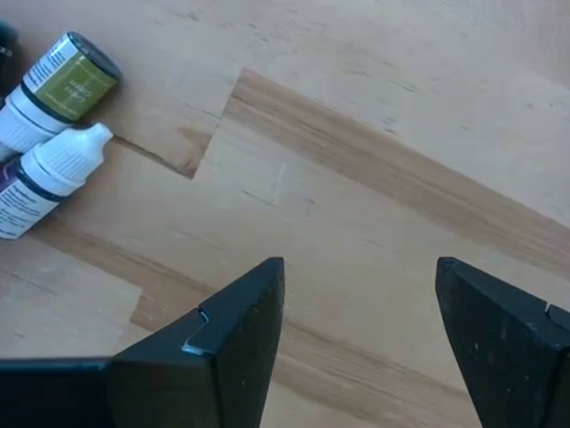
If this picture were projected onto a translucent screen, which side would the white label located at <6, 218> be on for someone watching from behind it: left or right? right
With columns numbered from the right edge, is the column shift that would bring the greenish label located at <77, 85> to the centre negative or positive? negative
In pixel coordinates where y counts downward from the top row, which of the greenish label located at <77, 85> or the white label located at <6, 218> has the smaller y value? the greenish label
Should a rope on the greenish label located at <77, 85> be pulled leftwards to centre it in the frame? no
